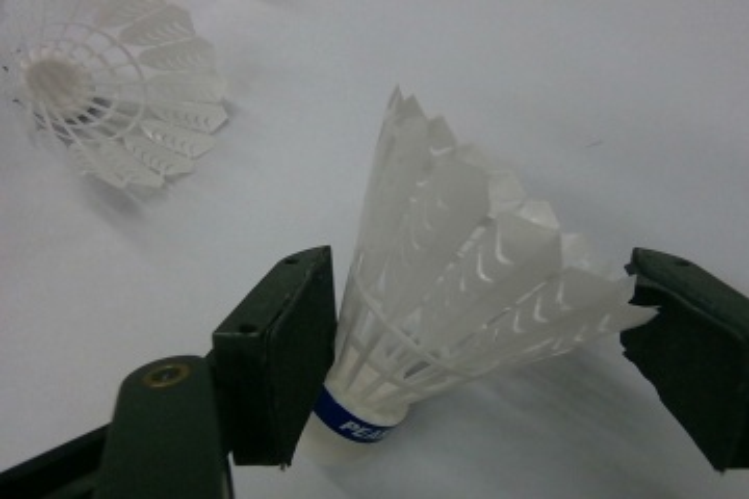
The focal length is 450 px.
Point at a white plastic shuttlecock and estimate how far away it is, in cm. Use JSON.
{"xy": [481, 292], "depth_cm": 7.2}
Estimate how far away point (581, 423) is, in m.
0.11
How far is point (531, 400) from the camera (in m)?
0.11
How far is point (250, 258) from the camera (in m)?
0.14
